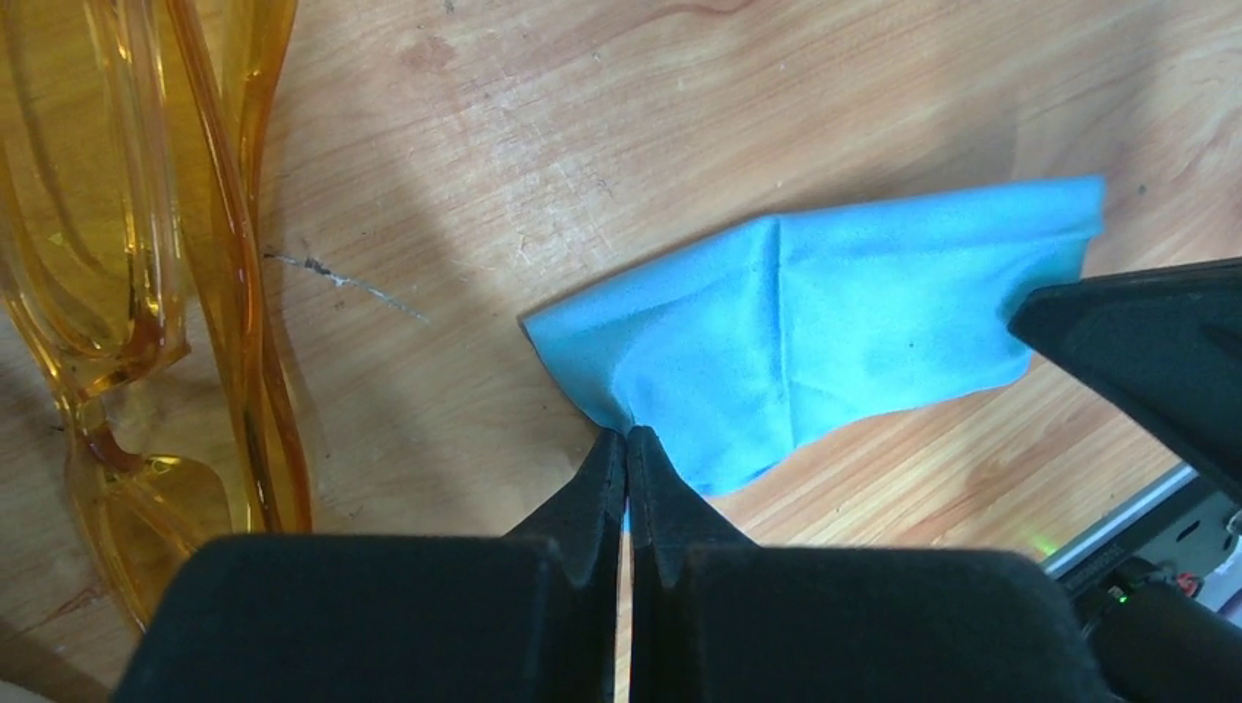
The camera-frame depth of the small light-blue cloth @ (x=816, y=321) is 157mm.
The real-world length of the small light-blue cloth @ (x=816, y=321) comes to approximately 136mm.
